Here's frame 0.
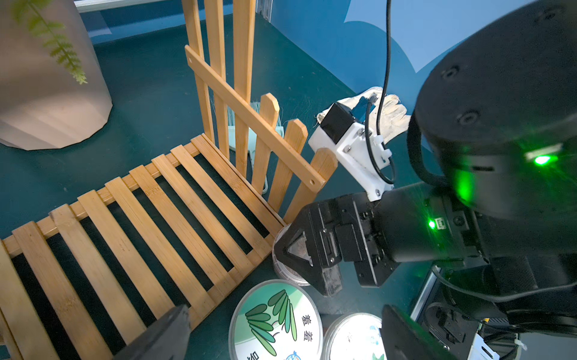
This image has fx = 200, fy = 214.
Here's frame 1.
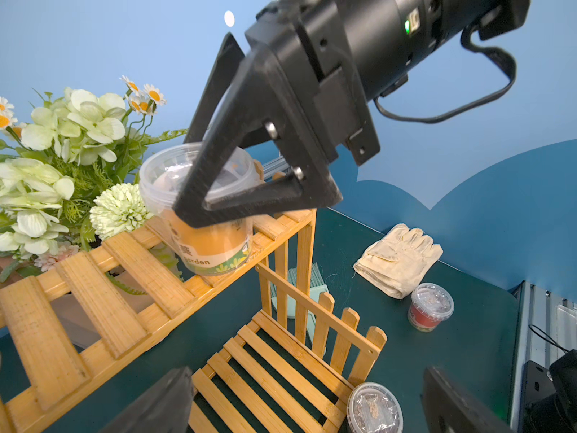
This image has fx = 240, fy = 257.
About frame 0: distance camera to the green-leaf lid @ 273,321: 0.177 meters
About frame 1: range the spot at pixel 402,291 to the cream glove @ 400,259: 0.096 meters
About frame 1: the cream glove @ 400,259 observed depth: 0.541 meters
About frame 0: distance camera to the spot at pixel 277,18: 0.570 meters
